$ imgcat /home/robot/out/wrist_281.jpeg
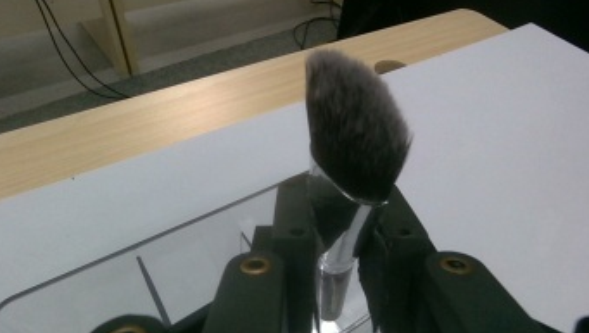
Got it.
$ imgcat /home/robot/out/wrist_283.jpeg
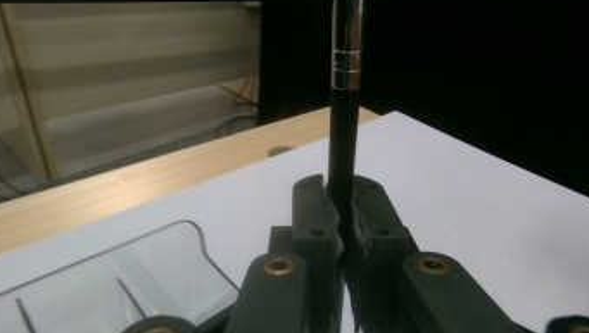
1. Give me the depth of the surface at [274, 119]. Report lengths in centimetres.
157.2 cm
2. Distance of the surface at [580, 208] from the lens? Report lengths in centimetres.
47.3 cm
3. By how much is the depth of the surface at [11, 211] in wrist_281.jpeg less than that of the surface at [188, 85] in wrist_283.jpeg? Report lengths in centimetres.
143.0 cm
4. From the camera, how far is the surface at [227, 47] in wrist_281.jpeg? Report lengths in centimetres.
163.1 cm
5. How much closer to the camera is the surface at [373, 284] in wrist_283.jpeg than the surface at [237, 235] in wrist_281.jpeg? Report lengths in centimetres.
7.5 cm
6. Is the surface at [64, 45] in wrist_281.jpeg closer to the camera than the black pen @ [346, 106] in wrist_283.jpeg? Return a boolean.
false
